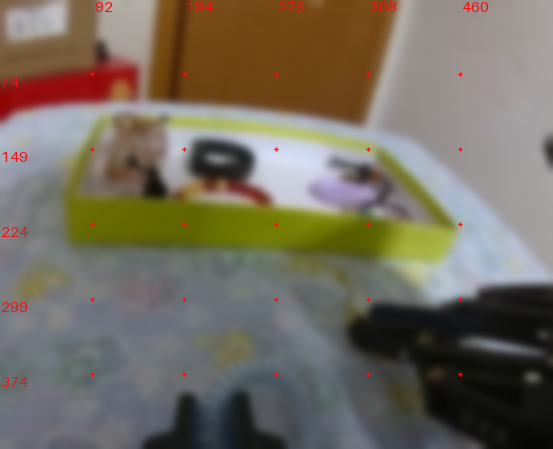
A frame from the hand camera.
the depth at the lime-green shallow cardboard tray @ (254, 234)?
23 centimetres.
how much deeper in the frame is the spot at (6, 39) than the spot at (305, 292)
33 centimetres.
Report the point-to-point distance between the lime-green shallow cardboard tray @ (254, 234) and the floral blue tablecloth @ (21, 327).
14 centimetres.
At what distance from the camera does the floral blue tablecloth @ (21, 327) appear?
14 centimetres.
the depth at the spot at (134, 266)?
20 centimetres.
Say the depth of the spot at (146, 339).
16 centimetres.
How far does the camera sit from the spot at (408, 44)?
138 centimetres.
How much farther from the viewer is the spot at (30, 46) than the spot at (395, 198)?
23 centimetres.
